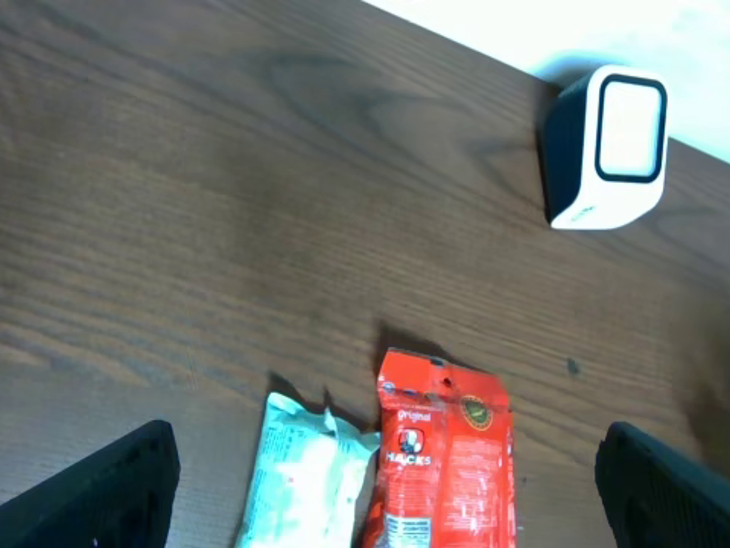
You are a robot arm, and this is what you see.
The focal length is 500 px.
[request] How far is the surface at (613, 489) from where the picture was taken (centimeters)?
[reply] roughly 8.8 cm
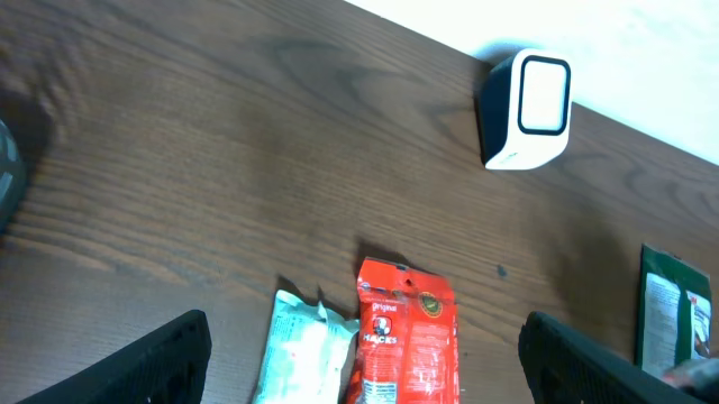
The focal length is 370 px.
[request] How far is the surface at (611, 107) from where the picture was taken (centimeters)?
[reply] roughly 53.2 cm
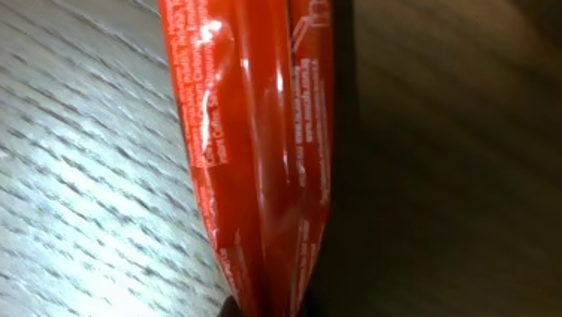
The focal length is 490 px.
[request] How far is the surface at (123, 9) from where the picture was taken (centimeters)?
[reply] roughly 8.2 cm
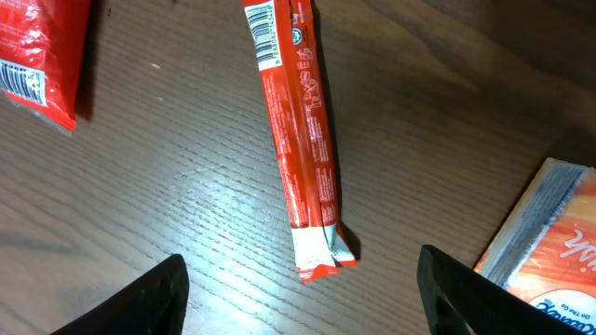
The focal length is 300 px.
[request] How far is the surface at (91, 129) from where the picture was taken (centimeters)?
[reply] roughly 17.6 cm
